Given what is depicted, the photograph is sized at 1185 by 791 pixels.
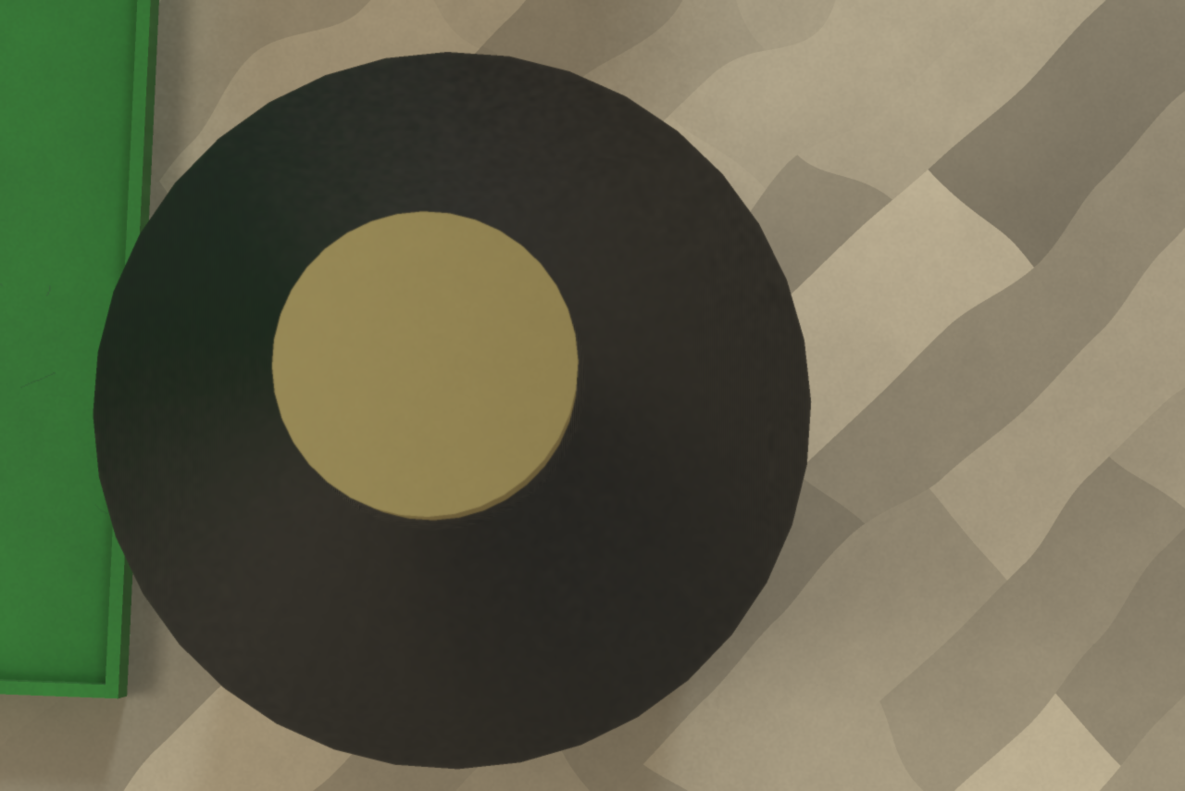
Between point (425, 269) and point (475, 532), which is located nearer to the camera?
point (425, 269)

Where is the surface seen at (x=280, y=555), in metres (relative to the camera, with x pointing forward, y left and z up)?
(0.357, 0.035, -0.018)

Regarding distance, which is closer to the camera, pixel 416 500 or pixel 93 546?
pixel 416 500

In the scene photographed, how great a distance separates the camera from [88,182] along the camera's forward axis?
24.57 inches

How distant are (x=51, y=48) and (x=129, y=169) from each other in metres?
0.03

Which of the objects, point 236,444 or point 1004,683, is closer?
point 236,444

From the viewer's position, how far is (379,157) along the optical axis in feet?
1.19

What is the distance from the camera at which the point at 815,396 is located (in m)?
0.63

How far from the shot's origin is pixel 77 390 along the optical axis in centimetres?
62.2

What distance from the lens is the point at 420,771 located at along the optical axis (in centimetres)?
62.1

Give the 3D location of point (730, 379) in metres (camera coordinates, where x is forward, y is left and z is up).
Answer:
(0.373, -0.016, 0.002)

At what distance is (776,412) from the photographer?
384mm

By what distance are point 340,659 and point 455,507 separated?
6.1cm

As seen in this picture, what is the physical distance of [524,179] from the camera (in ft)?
1.18

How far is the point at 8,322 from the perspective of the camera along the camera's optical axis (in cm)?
62.2

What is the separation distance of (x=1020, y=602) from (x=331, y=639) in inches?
11.11

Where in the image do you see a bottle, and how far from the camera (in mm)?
(452,410), 314 mm
